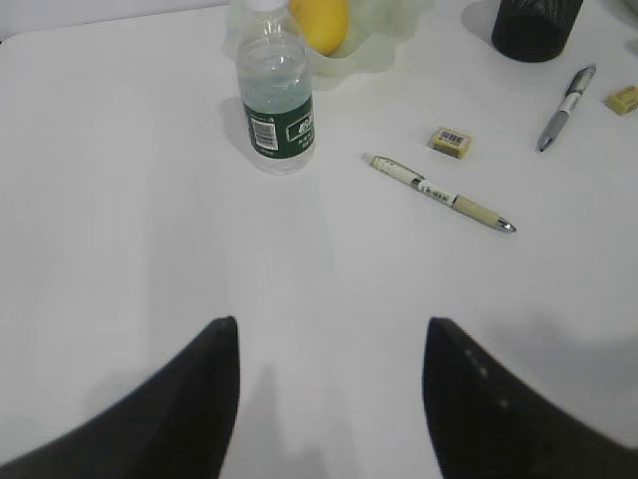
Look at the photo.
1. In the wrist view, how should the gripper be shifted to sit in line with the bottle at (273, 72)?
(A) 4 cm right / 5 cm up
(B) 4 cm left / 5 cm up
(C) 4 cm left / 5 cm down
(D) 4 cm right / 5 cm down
B
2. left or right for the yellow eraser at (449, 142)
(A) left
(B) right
B
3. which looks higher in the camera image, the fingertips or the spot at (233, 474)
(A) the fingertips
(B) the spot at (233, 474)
A
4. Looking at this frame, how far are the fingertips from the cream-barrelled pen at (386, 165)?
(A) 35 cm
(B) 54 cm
A
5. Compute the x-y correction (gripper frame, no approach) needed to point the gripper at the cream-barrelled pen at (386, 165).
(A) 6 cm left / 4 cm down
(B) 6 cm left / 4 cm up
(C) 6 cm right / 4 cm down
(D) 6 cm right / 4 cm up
C
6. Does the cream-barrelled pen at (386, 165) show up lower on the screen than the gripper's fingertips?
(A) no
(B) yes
A
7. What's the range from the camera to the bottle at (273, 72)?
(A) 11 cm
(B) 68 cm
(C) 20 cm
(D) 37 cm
D
